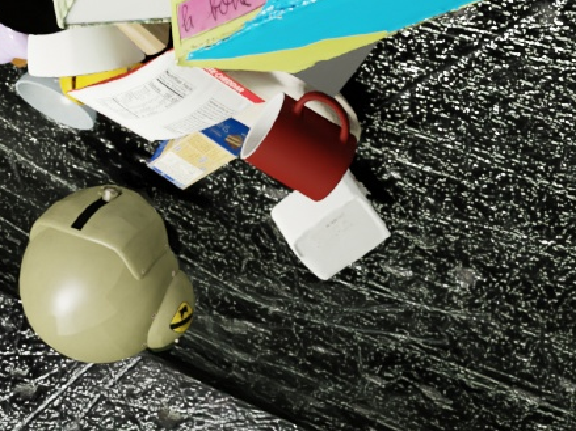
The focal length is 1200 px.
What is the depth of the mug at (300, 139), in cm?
111.4
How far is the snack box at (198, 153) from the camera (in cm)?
136.3
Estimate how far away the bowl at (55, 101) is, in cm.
146.1
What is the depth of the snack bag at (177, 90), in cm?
115.9
